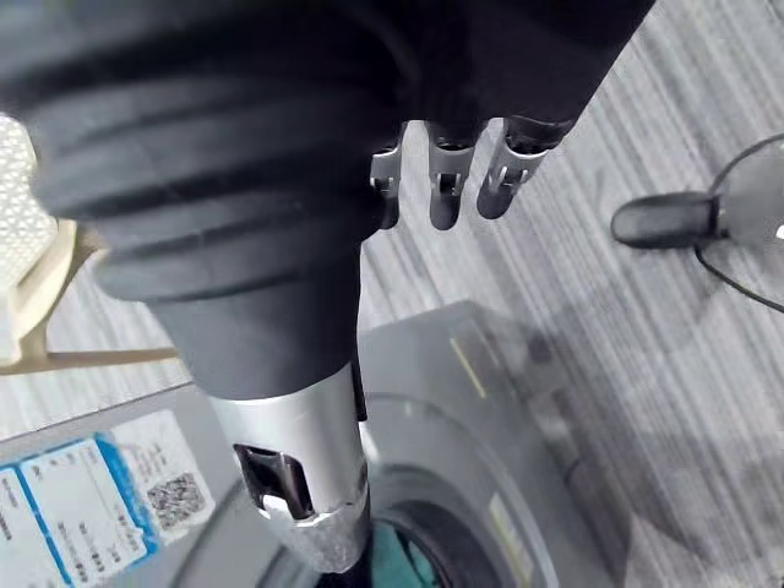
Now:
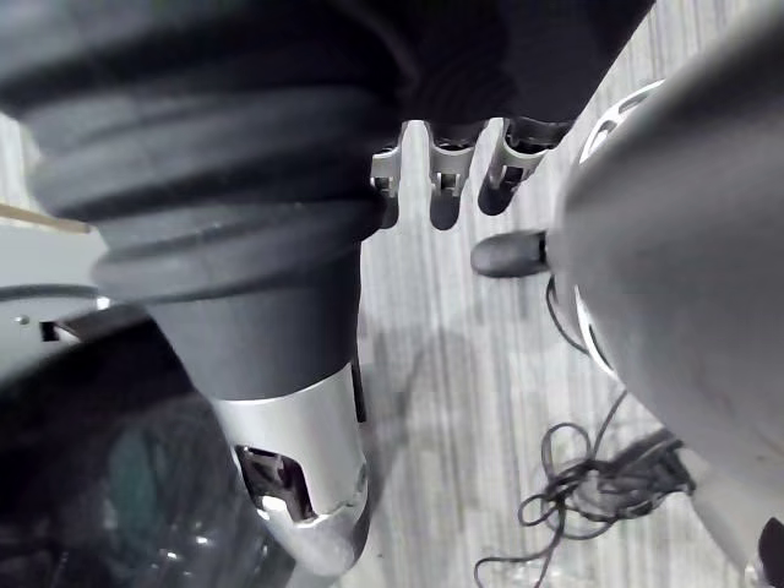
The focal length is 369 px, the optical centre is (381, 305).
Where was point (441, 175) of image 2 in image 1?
on the gripper
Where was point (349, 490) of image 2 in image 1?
on the gripper
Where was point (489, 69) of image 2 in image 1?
on the gripper
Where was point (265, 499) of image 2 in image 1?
on the gripper
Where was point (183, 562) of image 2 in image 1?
out of view
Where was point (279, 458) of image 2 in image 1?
on the gripper
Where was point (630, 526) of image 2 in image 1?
out of view
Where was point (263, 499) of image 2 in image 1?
on the gripper
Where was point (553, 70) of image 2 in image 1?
on the gripper
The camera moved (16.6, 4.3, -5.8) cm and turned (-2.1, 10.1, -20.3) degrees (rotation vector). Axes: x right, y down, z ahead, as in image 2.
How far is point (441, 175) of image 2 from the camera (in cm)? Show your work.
Match in image 1: it moves with the camera, so can't triangulate
Estimated depth: about 16.1 cm
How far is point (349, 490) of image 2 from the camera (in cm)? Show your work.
Match in image 1: it moves with the camera, so can't triangulate
Estimated depth: about 7.0 cm
